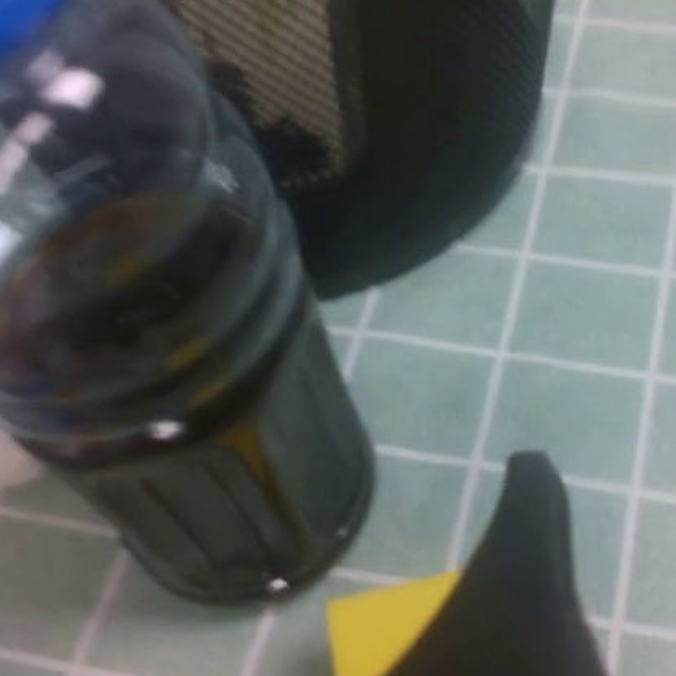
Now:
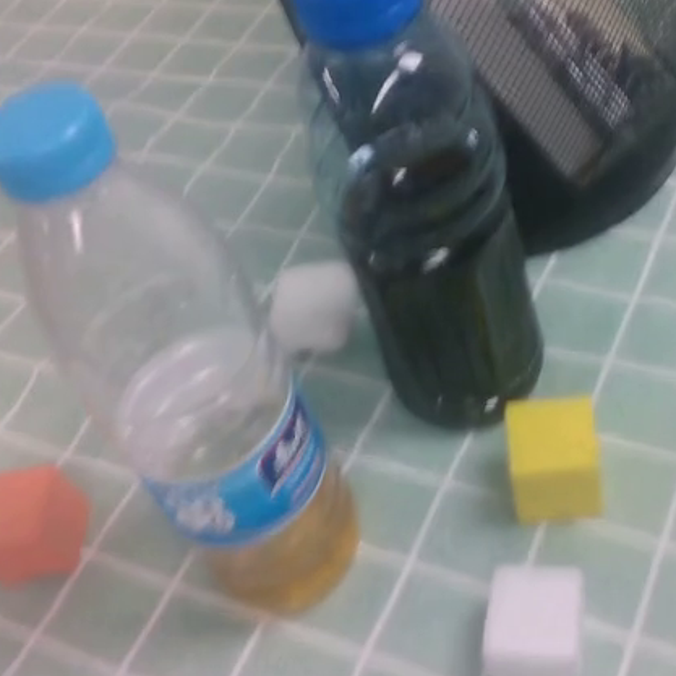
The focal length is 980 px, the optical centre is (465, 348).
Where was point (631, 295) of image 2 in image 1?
[495, 353]
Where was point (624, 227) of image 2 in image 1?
[473, 242]
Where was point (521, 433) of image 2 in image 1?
[362, 647]
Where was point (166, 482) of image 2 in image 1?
out of view
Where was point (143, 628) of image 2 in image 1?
out of view
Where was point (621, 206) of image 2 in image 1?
[468, 215]
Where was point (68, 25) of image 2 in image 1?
out of view
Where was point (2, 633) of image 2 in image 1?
out of view
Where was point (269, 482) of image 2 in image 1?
out of view
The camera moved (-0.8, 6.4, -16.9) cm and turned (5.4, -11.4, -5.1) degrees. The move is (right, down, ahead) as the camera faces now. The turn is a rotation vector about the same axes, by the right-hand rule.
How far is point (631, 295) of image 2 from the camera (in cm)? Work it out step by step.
Match in image 1: (495, 353)
Lens distortion: small
Without the rotation = (495, 353) rotated by (-5.4, 11.4, 5.1) degrees = (690, 459)
Shift in y = 459 − 295 = 164 px
Pixels from centre = 459 − 348 = 111 px
Depth = (focal length × move down − pixels from centre × move ahead) / shift = (980 × 6.4 − 111 × (-16.9)) / 164 = (6272 − (-1875.9)) / 164 = 8147.9 / 164 = 49.7 cm
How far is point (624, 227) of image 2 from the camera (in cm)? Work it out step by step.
Match in image 1: (473, 242)
Lens distortion: small
Without the rotation = (473, 242) rotated by (-5.4, 11.4, 5.1) degrees = (676, 344)
Shift in y = 344 − 227 = 117 px
Pixels from centre = 344 − 348 = -4 px
Depth = (focal length × move down − pixels from centre × move ahead) / shift = (980 × 6.4 − (-4) × (-16.9)) / 117 = (6272 − 67.6) / 117 = 6204.4 / 117 = 53.0 cm
